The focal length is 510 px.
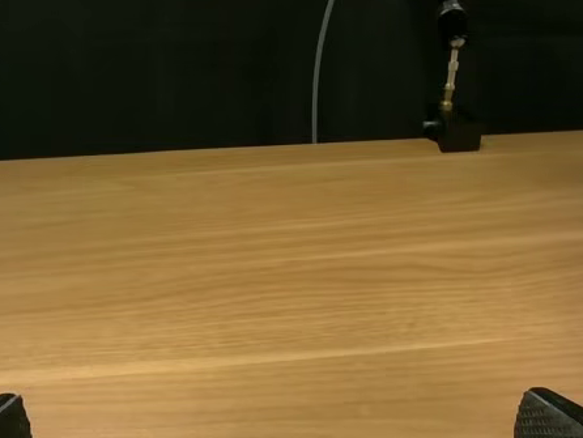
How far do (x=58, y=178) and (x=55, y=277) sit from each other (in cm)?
19.4

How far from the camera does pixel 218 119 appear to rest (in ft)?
2.251

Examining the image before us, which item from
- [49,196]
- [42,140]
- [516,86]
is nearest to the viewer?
[49,196]

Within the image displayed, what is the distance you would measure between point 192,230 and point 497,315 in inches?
9.77

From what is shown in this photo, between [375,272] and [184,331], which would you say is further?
[375,272]

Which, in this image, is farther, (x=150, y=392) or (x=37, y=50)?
(x=37, y=50)

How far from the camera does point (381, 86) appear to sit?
68.8cm

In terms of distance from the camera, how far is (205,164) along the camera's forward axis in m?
0.567

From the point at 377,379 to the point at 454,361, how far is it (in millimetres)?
50

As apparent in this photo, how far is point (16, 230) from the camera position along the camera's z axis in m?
0.439

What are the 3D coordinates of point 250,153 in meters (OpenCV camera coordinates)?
(-0.048, -0.075, 0.593)

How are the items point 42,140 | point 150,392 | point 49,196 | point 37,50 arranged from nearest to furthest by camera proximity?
point 150,392 → point 49,196 → point 37,50 → point 42,140

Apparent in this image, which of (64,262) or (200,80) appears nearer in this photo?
(64,262)

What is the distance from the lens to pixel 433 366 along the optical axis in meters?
0.304

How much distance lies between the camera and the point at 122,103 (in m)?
0.659

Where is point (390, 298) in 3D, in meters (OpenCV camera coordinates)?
(0.069, 0.056, 0.361)

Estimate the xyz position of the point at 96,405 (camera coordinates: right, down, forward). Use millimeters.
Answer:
(-108, 104, 274)

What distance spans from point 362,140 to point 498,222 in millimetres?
299

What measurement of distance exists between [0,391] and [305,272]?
0.216 m

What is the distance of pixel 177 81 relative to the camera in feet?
2.150

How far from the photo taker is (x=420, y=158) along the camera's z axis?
1.903 ft

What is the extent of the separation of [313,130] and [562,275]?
1.297 feet

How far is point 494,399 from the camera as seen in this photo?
0.929 feet
